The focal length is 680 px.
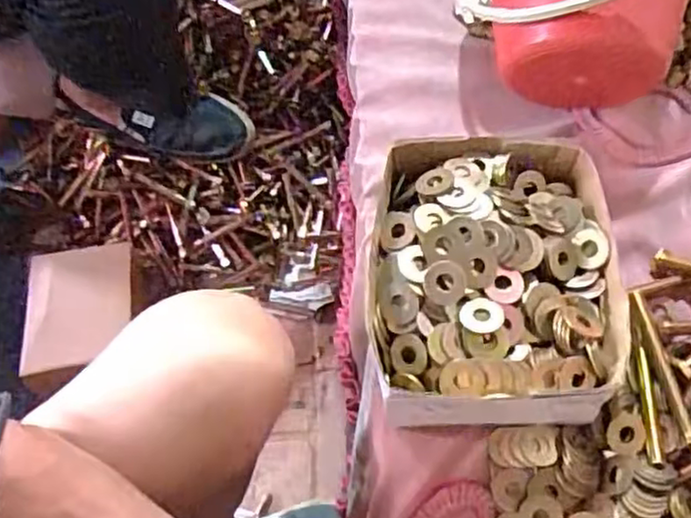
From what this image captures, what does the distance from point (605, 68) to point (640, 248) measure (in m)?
0.128

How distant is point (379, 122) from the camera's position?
540 mm

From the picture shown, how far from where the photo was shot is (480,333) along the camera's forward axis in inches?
14.98

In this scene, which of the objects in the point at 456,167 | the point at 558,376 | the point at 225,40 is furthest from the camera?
the point at 225,40

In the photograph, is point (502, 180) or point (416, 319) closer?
point (416, 319)

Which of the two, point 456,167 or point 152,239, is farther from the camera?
point 152,239

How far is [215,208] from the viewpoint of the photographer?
0.973 meters

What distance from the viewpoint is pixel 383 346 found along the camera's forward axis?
402mm

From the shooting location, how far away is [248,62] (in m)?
0.941

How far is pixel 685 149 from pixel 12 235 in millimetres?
914

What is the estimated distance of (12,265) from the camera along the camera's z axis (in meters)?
1.027

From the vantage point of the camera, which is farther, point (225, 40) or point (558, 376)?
point (225, 40)

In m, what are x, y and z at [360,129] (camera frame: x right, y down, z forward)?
(0.013, -0.103, 0.543)

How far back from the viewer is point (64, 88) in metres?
0.883

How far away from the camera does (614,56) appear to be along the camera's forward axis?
45.2 centimetres

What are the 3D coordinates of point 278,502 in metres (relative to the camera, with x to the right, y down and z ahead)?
(-0.082, 0.303, 0.848)

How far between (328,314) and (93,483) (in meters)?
0.587

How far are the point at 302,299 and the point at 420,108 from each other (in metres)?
0.481

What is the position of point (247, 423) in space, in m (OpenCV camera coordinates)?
(-0.062, 0.105, 0.439)

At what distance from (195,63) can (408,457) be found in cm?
69.7

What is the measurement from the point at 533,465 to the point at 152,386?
0.236m

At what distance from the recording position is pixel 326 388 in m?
0.914

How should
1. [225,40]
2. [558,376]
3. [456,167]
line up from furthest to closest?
1. [225,40]
2. [456,167]
3. [558,376]
